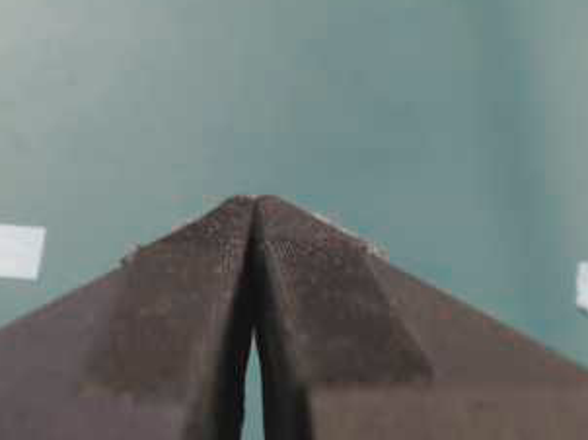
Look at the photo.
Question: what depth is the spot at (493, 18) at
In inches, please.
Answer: 16.6in

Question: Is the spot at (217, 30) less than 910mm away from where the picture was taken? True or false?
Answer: True

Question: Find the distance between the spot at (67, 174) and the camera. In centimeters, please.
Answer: 35.2cm

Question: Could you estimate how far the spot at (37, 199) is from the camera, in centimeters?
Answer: 34.4cm

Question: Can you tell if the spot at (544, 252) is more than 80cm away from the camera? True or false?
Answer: False

